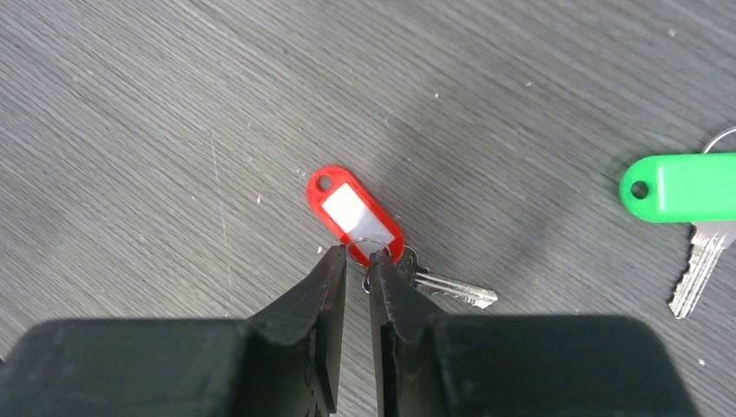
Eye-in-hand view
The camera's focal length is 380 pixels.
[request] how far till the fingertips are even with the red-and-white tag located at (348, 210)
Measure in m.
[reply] 0.017 m
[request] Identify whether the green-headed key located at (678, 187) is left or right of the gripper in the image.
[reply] Right
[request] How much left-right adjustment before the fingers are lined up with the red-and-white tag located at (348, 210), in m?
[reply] Left by 0.003 m
